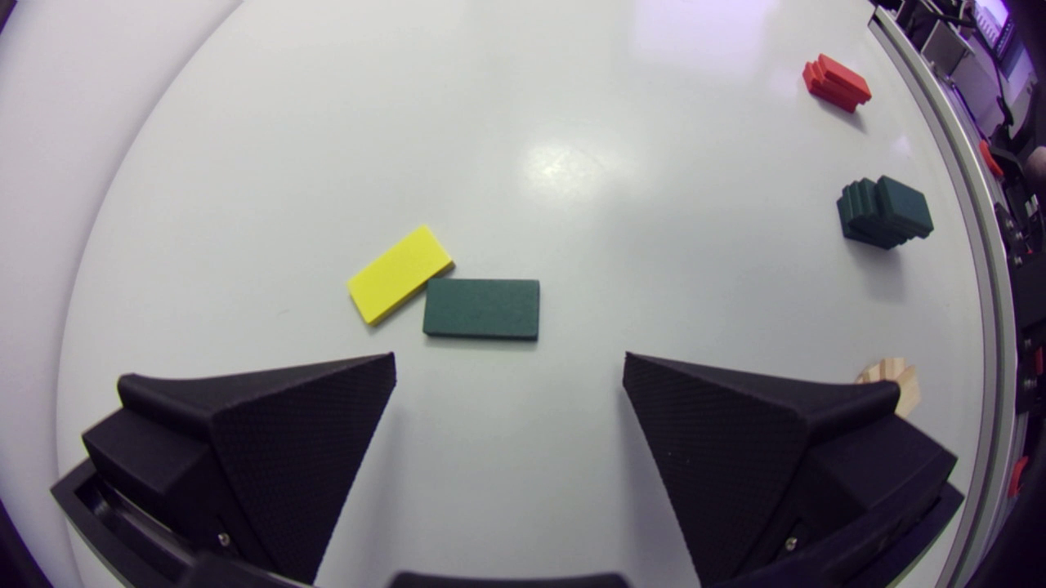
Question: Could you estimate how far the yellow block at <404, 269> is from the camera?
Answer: 5.5 inches.

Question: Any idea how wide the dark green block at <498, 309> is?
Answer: Close to 0.8 inches.

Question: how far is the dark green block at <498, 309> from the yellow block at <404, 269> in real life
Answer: Roughly 1.6 inches in a straight line.

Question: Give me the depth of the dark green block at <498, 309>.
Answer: It's roughly 5.2 inches from the lens.

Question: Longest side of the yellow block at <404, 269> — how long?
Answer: I'd say 1.6 inches.

